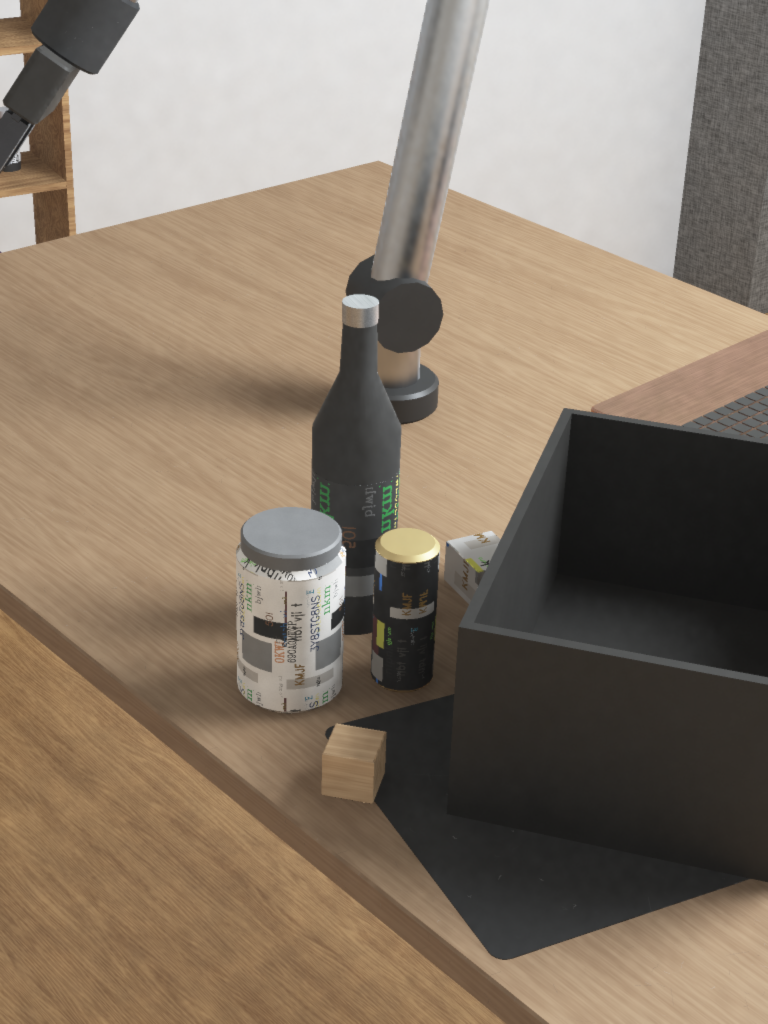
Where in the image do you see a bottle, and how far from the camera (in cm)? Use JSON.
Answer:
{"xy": [357, 458], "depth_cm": 148.3}

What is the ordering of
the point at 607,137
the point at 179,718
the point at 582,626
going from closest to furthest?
the point at 179,718 < the point at 582,626 < the point at 607,137

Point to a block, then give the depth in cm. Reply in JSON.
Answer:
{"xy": [353, 763], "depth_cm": 134.8}

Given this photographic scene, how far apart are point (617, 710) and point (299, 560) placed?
0.283 meters

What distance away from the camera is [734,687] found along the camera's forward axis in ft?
4.037

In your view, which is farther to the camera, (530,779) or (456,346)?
(456,346)

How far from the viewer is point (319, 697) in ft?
4.787

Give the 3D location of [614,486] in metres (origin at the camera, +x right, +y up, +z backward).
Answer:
(0.208, 0.023, -1.604)

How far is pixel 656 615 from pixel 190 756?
448mm

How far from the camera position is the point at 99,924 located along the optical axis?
2572 mm

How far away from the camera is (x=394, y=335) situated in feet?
6.183

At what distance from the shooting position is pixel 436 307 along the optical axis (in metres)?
1.886

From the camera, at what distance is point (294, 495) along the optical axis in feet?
5.865

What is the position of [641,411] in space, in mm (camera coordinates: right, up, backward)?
(283, 110, -1955)

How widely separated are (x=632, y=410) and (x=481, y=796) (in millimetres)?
727

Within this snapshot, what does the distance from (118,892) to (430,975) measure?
484mm

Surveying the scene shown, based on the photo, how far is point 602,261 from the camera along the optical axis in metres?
2.380

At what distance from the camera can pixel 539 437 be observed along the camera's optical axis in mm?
1918

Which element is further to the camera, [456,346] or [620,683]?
[456,346]
